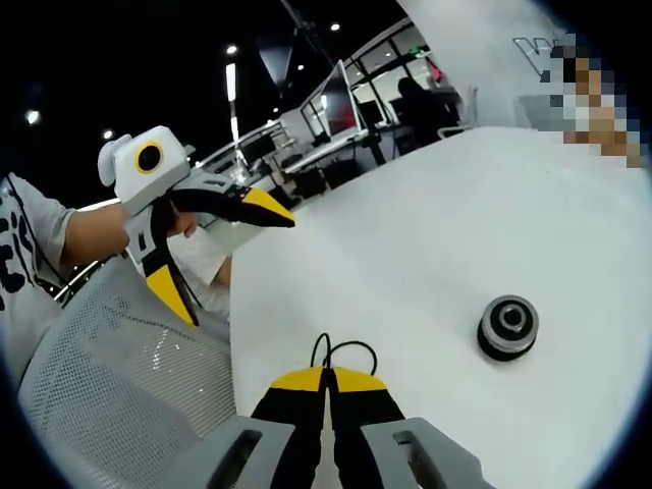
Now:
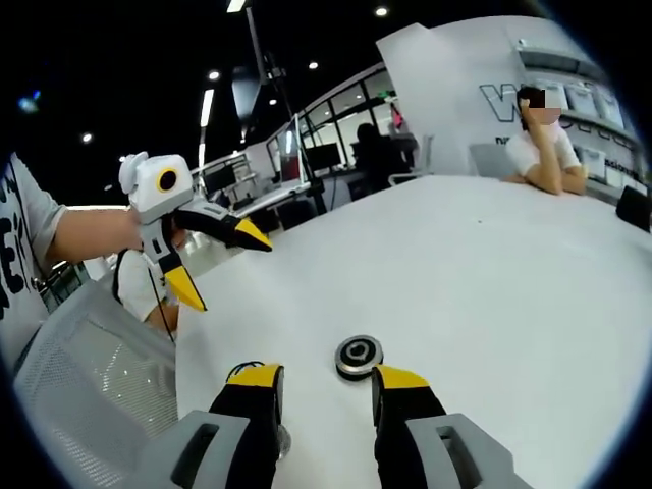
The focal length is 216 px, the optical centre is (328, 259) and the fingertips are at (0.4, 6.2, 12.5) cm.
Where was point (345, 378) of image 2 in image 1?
[492, 358]
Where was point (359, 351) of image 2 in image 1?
[515, 319]
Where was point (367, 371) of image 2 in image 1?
[526, 345]
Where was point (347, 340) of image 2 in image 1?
[495, 302]
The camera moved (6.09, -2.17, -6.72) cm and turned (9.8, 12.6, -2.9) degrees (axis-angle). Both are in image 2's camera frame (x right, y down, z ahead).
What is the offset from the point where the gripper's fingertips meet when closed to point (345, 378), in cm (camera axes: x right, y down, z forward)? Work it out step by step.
In image 1: (492, 358)
Lens distortion: too large to triangulate
Depth by eye ≈ 16.7 cm
Right of the camera ≈ 1.5 cm
Down from the camera ≈ 10.3 cm
Offset = (right, down, depth) − fingertips = (1.5, 10.3, 16.7) − (0.4, 6.2, 12.5) = (1.1, 4.1, 4.2) cm
Between the fingers? no
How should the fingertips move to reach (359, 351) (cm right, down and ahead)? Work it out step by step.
In image 1: (515, 319)
Lens distortion: too large to triangulate
Depth by eye ≈ 17.1 cm
Right of the camera ≈ 2.6 cm
Down from the camera ≈ 7.8 cm
Offset = (right, down, depth) − fingertips = (2.6, 7.8, 17.1) − (0.4, 6.2, 12.5) = (2.2, 1.6, 4.6) cm
Between the fingers? no
